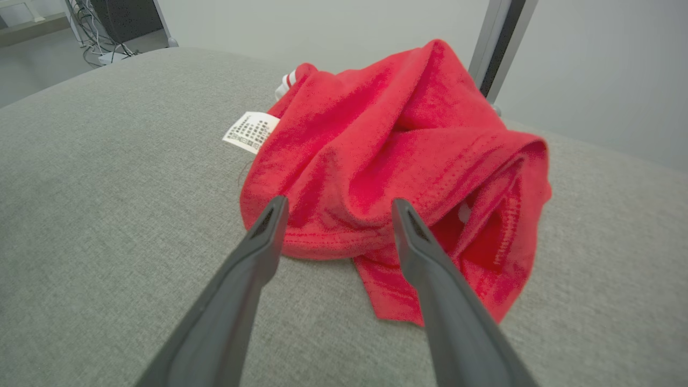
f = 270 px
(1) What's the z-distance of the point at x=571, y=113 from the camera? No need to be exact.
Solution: 474 mm
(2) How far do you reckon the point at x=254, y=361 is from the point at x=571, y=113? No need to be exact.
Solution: 628 mm
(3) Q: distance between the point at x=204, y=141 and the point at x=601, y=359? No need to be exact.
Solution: 299 mm
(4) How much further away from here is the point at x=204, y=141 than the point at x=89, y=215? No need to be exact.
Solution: 56 mm
